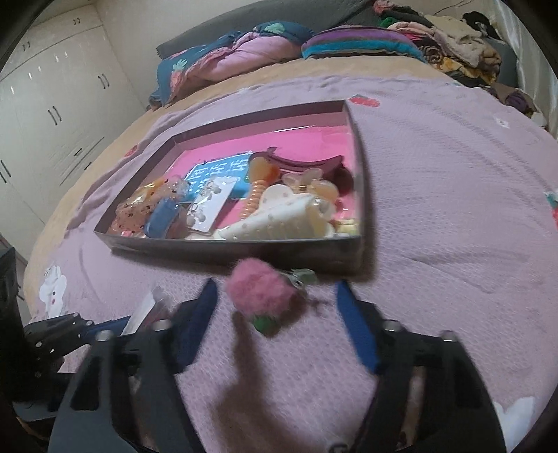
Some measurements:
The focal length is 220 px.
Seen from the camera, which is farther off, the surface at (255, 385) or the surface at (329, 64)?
The surface at (329, 64)
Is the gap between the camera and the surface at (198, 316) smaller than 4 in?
Yes
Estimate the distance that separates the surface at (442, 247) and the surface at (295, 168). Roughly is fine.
6 in
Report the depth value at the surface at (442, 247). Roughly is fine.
5 in
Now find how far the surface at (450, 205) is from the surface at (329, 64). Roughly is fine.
30 in
